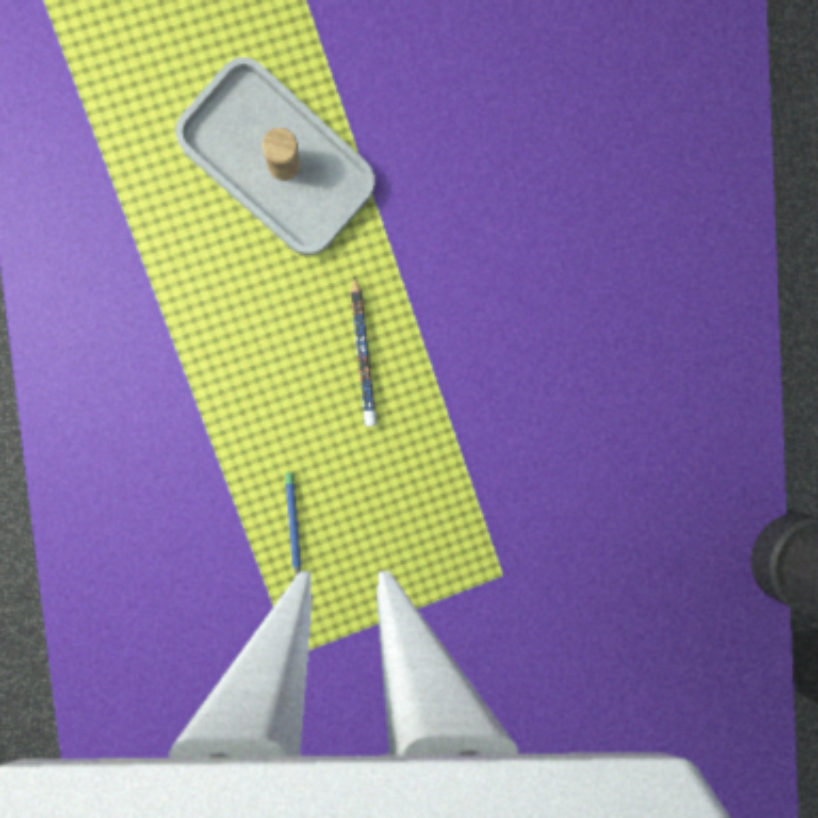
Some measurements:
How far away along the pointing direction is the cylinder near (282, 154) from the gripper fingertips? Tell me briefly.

12.1 in more.

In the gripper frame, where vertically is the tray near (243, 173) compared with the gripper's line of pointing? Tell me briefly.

Target offset 5.7 in up.

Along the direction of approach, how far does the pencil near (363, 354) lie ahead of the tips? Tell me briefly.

The pencil near (363, 354): 11.5 in.

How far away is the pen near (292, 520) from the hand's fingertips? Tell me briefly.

11.4 in away.

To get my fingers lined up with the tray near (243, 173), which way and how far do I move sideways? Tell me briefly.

Roughly 3.4 in left.

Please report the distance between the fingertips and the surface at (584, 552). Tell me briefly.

15.4 in.

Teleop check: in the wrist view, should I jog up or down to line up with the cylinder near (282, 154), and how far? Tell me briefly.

6.1 in up relative to the gripper axis.

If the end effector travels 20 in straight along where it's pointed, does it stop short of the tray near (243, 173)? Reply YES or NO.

NO

